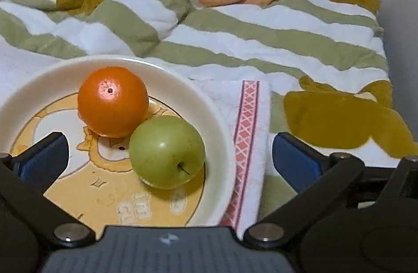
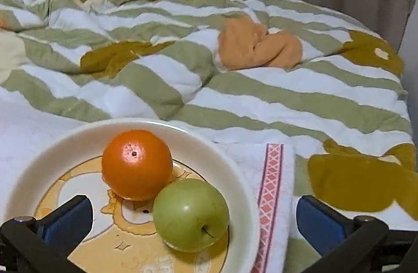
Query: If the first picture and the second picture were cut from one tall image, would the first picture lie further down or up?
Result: down
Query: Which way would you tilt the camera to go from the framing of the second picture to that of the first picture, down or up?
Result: down
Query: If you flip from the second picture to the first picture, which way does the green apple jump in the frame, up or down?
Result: up
